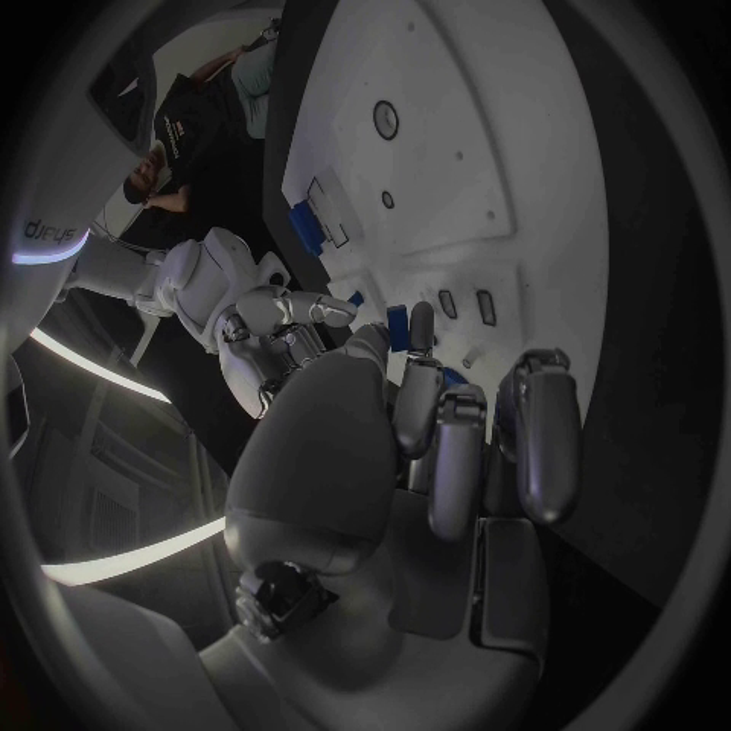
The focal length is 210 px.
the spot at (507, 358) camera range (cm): 14.6
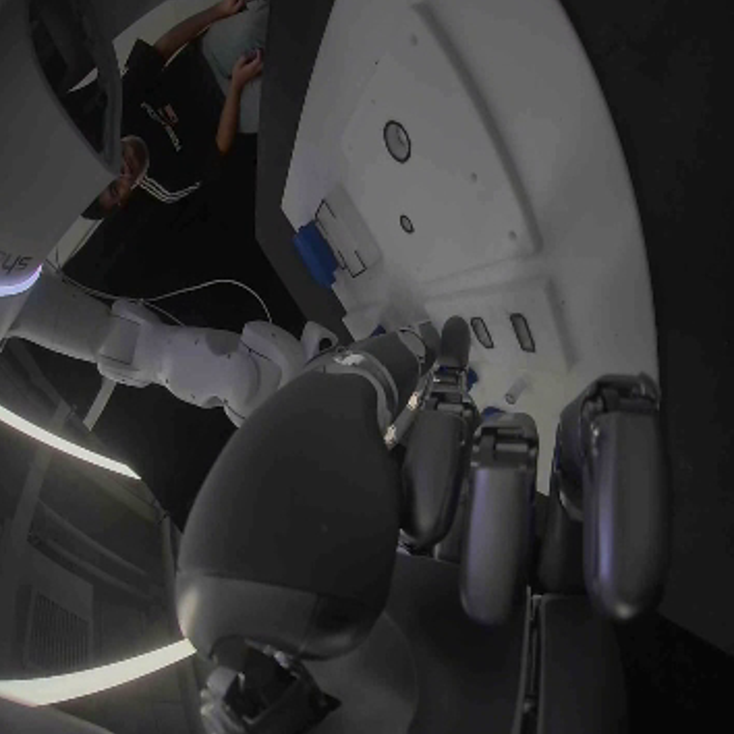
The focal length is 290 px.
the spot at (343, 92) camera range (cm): 16.3
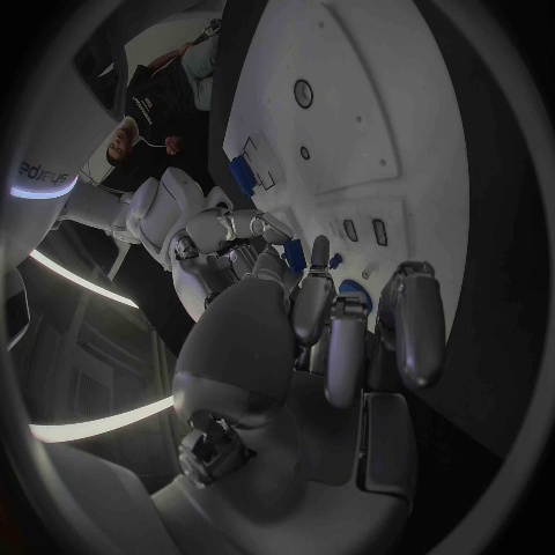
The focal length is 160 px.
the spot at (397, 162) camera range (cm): 8.1
